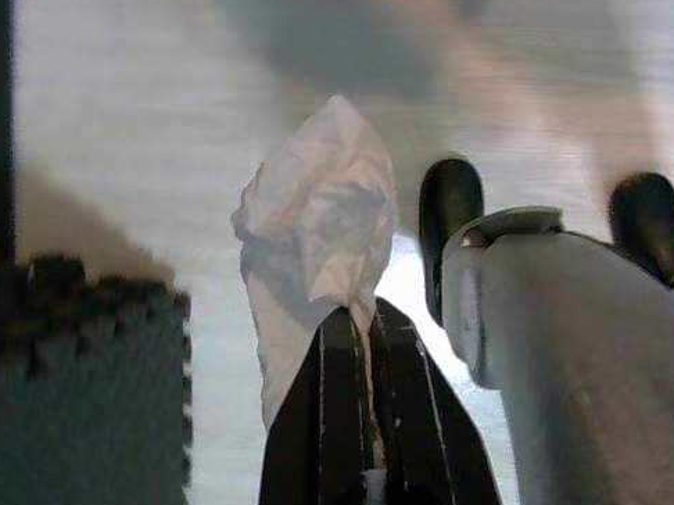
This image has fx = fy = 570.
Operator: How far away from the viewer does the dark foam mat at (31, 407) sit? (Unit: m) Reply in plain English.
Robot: The range from the camera to the dark foam mat at (31, 407) is 0.421 meters.
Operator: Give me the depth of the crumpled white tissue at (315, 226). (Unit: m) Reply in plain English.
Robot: The crumpled white tissue at (315, 226) lies at roughly 0.118 meters from the camera.
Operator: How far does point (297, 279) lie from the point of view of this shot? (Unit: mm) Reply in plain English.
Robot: Point (297, 279) has a depth from the camera of 119 millimeters.
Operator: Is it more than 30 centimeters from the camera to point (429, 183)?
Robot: Yes
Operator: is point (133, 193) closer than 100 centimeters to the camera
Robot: Yes
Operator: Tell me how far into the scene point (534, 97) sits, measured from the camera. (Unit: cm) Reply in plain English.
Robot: Along the camera's viewing axis, point (534, 97) is 61.0 centimeters out.
